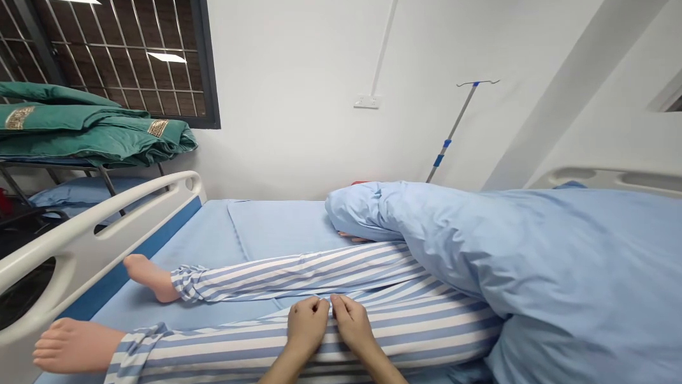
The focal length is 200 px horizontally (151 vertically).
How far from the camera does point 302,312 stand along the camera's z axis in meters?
0.332

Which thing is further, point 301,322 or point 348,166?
point 348,166

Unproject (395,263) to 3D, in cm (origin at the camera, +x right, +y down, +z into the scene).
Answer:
(14.2, 26.4, 60.0)

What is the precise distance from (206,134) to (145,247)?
3.495ft

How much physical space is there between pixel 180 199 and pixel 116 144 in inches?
16.82

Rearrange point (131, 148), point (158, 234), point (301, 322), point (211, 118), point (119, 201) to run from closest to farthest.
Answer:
point (301, 322), point (119, 201), point (158, 234), point (131, 148), point (211, 118)

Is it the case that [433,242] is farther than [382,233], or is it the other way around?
[382,233]

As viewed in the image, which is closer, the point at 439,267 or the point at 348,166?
the point at 439,267

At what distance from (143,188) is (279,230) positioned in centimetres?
51.9

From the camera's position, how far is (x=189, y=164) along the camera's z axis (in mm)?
1254

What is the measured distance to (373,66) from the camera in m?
1.252

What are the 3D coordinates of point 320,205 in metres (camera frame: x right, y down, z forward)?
(-0.120, 0.099, 1.071)

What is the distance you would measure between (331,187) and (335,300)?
3.846 ft

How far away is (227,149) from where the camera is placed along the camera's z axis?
1.249 metres

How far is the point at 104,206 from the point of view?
1.204 feet

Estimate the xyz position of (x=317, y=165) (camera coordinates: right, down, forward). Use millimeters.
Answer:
(-175, -246, 1392)

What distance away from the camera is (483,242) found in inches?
17.19

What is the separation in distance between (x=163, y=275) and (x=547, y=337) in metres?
0.691

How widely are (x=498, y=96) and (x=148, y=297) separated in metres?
1.900

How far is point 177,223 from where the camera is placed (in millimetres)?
667

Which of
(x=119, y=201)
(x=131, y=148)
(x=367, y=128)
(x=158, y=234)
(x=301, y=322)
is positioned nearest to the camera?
(x=301, y=322)

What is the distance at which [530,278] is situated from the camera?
1.210ft

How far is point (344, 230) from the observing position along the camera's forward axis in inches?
32.70
